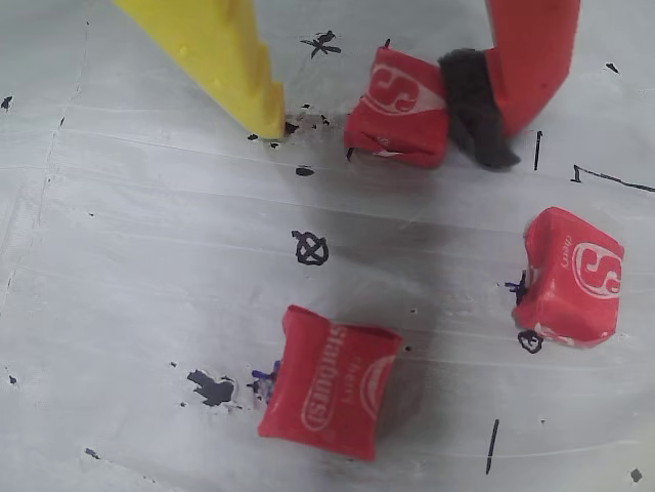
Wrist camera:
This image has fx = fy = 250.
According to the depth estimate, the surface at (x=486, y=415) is 3.8 inches from the camera.
